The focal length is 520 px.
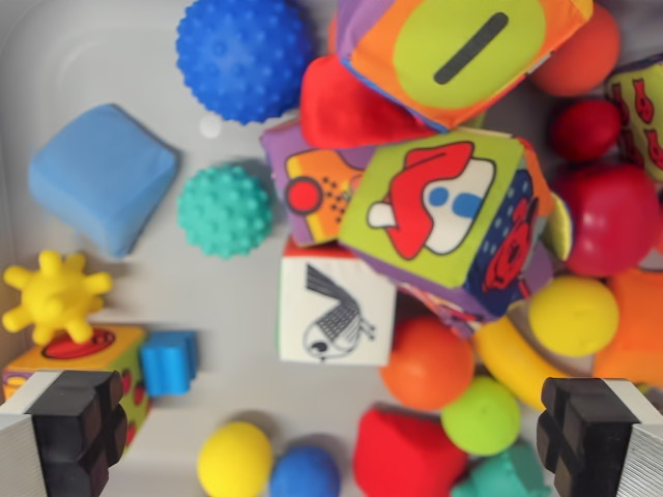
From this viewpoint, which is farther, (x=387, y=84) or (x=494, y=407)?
(x=494, y=407)

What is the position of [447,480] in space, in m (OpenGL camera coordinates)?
(0.091, -0.193, -0.440)

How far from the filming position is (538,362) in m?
0.413

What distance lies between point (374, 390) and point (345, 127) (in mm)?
260

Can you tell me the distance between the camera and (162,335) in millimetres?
435

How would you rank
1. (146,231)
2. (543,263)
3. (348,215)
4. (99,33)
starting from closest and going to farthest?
(348,215)
(543,263)
(99,33)
(146,231)

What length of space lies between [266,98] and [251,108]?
0.012m

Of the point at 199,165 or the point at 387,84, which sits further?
the point at 199,165

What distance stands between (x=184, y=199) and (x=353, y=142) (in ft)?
0.474

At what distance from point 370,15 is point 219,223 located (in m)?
0.181

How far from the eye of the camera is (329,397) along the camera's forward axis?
0.459m

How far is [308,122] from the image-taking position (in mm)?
286

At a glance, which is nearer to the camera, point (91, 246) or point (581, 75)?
point (581, 75)

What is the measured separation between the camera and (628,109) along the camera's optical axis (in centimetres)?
38.3

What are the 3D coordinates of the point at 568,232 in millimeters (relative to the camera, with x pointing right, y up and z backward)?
(149, 11, -340)

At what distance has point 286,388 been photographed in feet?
1.501

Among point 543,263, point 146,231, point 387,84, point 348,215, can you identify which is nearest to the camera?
point 387,84

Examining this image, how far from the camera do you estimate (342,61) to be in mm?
239

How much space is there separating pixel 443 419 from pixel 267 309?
0.560 ft

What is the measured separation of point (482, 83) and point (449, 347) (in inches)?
8.00

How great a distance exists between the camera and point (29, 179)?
14.61 inches

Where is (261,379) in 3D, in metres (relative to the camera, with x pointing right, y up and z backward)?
(-0.066, -0.112, -0.456)

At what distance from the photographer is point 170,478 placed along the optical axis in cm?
47.4
